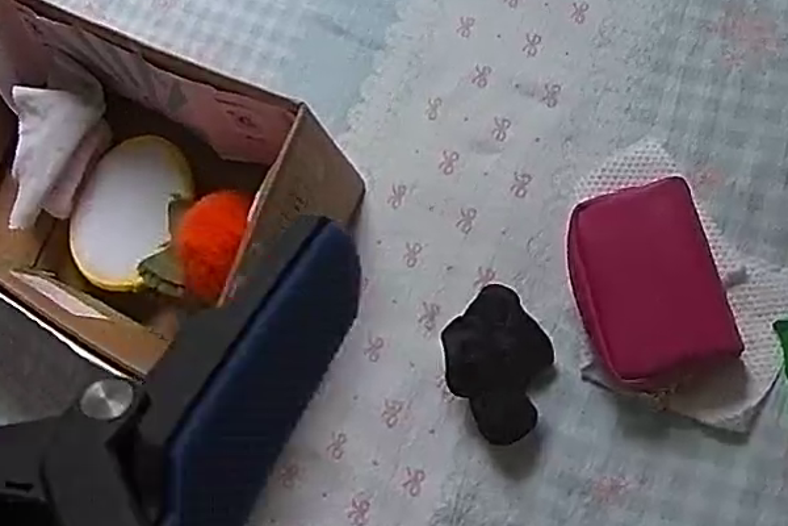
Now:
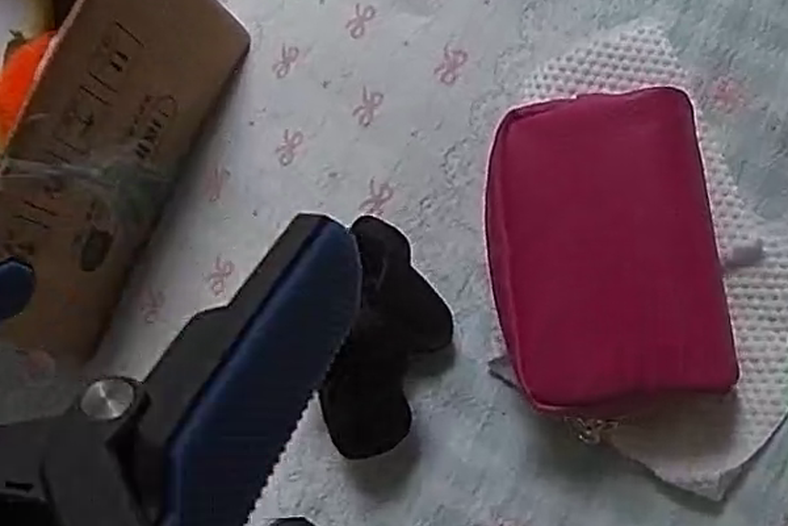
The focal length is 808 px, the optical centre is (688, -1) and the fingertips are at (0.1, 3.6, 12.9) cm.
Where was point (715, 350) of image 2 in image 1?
[727, 335]
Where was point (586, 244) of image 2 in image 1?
[639, 278]
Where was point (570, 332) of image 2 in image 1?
[635, 336]
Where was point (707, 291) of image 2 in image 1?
[717, 300]
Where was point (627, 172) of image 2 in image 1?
[656, 233]
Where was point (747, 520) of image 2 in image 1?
[766, 443]
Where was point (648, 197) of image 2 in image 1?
[671, 247]
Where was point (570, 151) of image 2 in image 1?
[618, 225]
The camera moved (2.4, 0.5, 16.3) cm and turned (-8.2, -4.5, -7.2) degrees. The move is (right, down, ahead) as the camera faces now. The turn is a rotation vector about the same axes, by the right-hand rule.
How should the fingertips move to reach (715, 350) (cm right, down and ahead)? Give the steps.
In image 1: (727, 335)
Lens distortion: large, but it mostly cancels out here
Without the rotation = (727, 335) rotated by (8.2, 4.5, 7.2) degrees = (754, 214)
Shift in y = 214 - 350 = -136 px
Pixels from centre = 214 - (-1) = 215 px
Depth = (focal length * move down - pixels from centre * move ahead) / shift = (808 * 0.5 - 215 * 16.3) / (-136) = (404 - 3504.5) / (-136) = -3100.5 / (-136) = 22.8 cm
Right of the camera ~ 0.8 cm
Down from the camera ~ 10.6 cm
Offset = (right, down, depth) - fingertips = (0.8, 10.6, 22.8) - (0.1, 3.6, 12.9) = (0.7, 7.0, 9.9) cm
If I closed now, would that point be between the fingertips? no
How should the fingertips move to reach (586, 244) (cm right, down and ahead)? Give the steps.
In image 1: (639, 278)
Lens distortion: too large to triangulate
Depth ~ 23.5 cm
Right of the camera ~ -3.1 cm
Down from the camera ~ 7.4 cm
Offset = (right, down, depth) - fingertips = (-3.1, 7.4, 23.5) - (0.1, 3.6, 12.9) = (-3.2, 3.8, 10.6) cm
If I closed now, would that point be between the fingertips? no
